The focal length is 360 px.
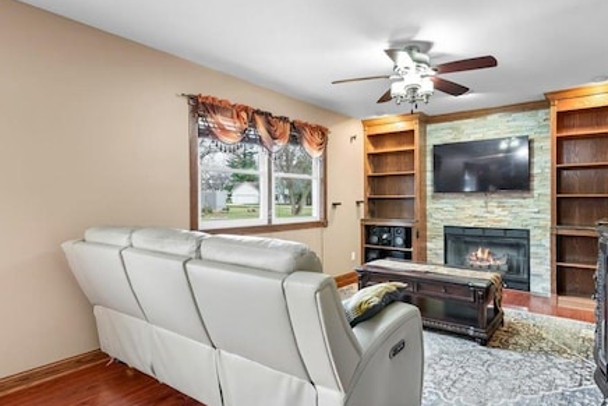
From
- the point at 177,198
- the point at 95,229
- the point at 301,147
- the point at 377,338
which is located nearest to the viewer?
the point at 377,338

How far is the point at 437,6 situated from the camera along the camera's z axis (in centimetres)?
239

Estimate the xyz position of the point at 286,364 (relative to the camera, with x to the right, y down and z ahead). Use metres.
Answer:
(-0.07, 0.72, 1.61)

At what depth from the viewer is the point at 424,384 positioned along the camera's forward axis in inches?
94.7

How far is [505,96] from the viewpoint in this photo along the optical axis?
4.43 metres

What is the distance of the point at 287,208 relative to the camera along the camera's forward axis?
4.78 meters

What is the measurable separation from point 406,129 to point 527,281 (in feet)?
9.24

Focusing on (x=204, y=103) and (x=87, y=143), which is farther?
(x=204, y=103)

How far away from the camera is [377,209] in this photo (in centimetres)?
619

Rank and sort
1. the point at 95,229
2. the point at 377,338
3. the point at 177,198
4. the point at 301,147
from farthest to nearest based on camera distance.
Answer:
the point at 301,147 > the point at 177,198 > the point at 95,229 > the point at 377,338

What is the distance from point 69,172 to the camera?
2853 millimetres

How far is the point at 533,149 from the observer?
4.60 metres

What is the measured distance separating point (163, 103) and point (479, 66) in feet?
9.06

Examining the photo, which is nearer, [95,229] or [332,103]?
[95,229]

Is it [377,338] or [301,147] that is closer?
[377,338]

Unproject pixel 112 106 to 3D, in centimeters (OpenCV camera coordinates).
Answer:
(-156, -80, 310)

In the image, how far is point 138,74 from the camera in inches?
128

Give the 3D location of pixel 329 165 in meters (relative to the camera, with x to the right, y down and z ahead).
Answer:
(0.40, -0.56, 5.29)

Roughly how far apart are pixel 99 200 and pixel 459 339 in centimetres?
325

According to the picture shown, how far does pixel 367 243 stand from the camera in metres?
5.91

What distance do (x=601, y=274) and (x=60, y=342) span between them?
3.49 metres

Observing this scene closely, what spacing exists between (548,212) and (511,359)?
8.62ft

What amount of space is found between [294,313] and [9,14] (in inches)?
112
